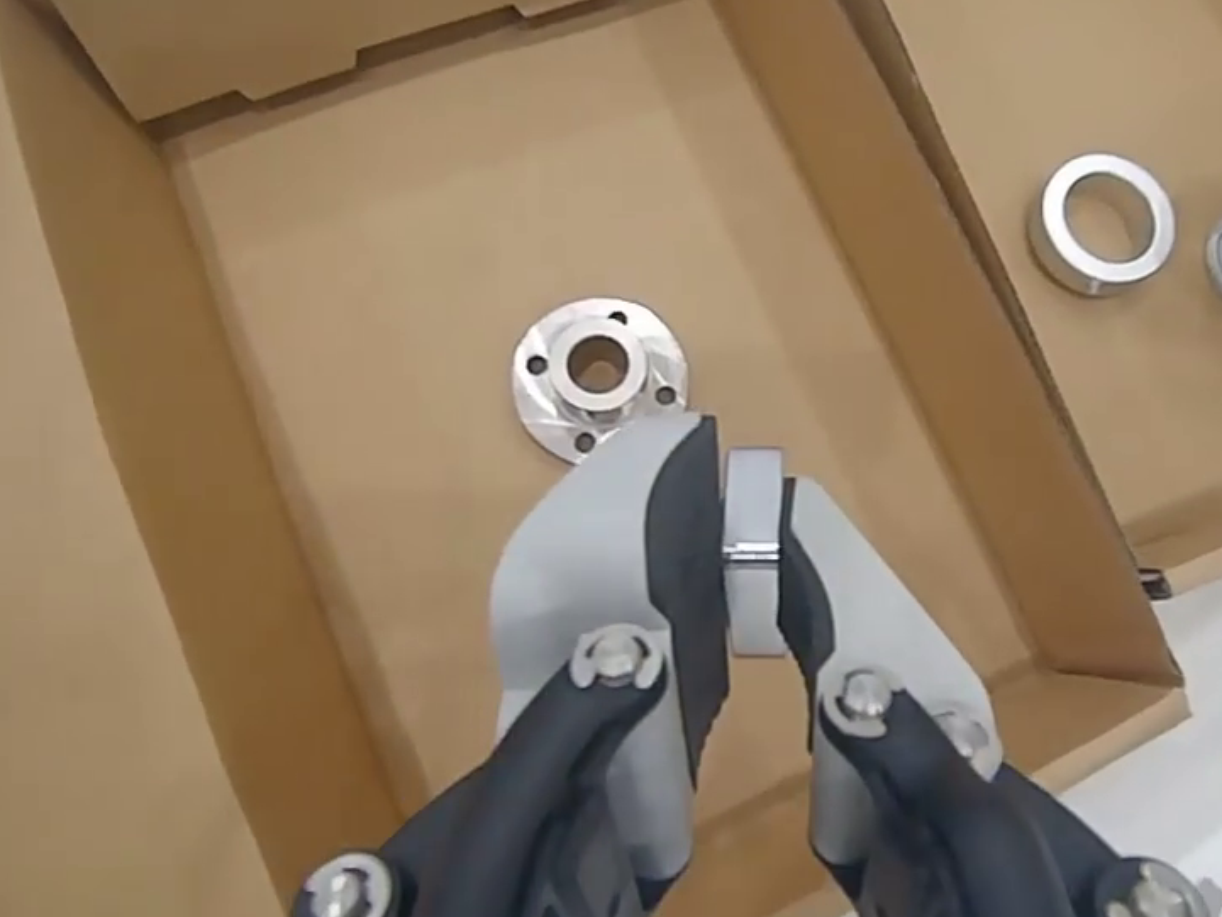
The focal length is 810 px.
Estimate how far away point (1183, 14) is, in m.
0.321
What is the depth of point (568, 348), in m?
0.256
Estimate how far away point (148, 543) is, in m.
0.185
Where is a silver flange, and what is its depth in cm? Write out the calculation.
Location: (599, 383)
Endpoints: (516, 411), (671, 331)
Apparent span = √((671 − 516)² + (411 − 331)²) = 174 px
Physical span ≈ 5.7 cm
Depth = focal length × physical span / apparent span = 810 × 5.7 / 174 = 26.5 cm
